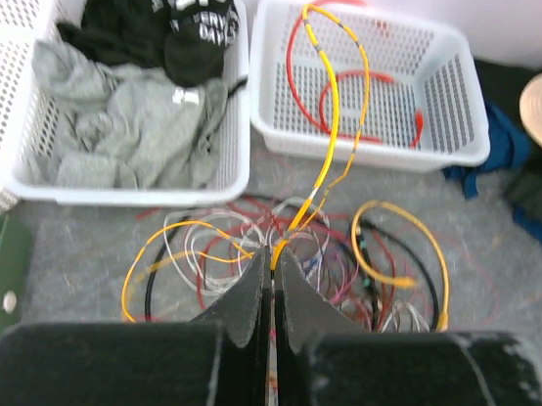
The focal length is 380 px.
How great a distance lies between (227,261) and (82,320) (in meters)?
0.186

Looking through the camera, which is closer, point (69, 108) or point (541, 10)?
point (69, 108)

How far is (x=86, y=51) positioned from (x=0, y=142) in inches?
6.65

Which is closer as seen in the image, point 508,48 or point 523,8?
point 523,8

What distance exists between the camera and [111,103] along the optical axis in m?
0.487

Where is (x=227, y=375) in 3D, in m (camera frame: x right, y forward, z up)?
(-0.005, 0.041, -0.019)

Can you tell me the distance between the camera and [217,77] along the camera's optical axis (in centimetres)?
55.3

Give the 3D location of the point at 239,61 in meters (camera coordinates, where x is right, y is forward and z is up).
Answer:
(-0.043, 0.519, 0.191)

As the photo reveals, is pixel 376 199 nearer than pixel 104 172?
No

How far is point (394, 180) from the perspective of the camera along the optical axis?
62.1 cm

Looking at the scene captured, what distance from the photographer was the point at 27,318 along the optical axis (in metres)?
0.445

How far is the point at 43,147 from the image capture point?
461 millimetres

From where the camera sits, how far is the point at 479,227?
0.618 metres

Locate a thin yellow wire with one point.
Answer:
(335, 110)

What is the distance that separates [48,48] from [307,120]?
0.367m

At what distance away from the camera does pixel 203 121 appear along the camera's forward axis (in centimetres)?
55.4

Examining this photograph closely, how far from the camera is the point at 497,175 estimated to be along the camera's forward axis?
669 mm

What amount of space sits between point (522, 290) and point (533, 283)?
0.027m
